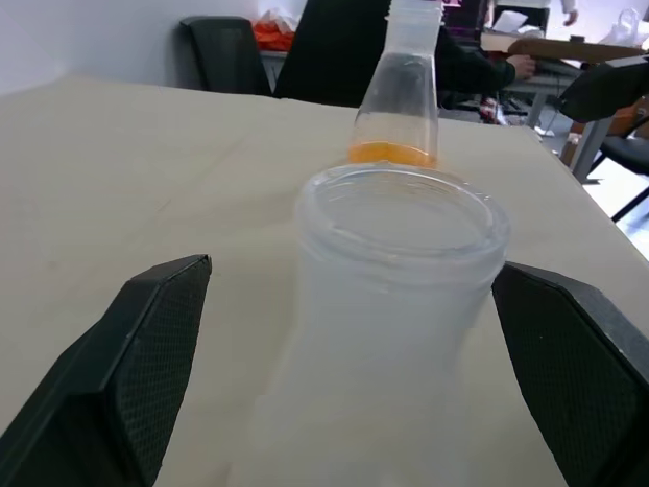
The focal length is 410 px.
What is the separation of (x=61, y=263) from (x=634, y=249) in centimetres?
45.3

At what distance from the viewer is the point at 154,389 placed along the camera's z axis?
6.7 centimetres

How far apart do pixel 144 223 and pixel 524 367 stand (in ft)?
1.039

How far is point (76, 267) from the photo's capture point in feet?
0.923

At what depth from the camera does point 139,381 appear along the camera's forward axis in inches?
2.47

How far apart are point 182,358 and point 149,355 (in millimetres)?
15

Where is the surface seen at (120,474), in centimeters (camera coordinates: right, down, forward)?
(-3.1, 3.6, 6.2)

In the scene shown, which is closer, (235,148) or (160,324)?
(160,324)

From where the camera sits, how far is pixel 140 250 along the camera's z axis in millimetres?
303

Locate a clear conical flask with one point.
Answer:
[397,93]

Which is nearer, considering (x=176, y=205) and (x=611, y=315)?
(x=611, y=315)

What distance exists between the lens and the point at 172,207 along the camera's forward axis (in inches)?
14.19

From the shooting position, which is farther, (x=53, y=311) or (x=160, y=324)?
(x=53, y=311)

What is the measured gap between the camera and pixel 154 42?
882mm

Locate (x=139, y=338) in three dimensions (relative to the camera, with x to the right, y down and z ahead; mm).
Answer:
(-29, 15, 63)

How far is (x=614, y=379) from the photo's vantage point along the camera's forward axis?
0.060 m

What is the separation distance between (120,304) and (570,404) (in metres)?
0.077

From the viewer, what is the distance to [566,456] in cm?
6.9
